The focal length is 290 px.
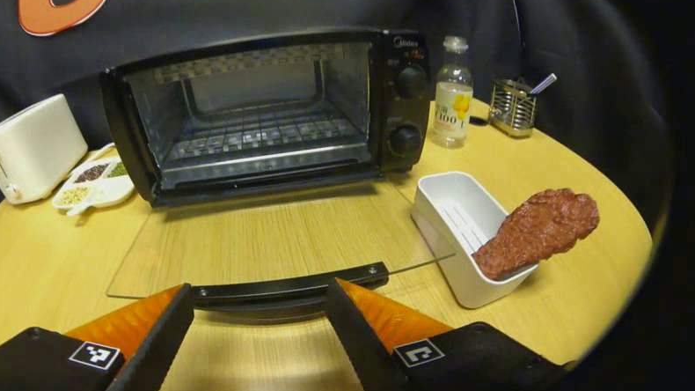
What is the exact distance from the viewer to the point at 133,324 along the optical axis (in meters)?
0.080

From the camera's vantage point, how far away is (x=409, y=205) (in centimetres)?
31.0

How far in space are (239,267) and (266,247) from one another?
0.034 metres

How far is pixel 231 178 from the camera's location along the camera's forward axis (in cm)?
28.9

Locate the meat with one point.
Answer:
(537,231)

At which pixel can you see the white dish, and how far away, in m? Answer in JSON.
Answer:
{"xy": [458, 222], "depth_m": 0.278}

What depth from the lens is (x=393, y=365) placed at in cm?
7.7

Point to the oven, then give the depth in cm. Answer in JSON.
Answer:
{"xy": [269, 113], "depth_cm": 41.4}

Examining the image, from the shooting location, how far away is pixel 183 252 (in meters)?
0.237

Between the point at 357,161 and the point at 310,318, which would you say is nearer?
the point at 310,318

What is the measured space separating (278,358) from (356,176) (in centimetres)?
22.5

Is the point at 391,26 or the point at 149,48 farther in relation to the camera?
the point at 391,26

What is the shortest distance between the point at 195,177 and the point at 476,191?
0.305 metres

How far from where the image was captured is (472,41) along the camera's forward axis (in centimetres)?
69.6

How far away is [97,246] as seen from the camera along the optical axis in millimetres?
222

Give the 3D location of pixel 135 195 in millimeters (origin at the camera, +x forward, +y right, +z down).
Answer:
(305, -287, 7)

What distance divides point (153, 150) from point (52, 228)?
0.223 m

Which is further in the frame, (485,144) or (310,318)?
(485,144)

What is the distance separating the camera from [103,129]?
0.429 m

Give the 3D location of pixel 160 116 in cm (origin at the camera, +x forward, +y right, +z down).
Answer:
(27.3, -22.3, -10.9)
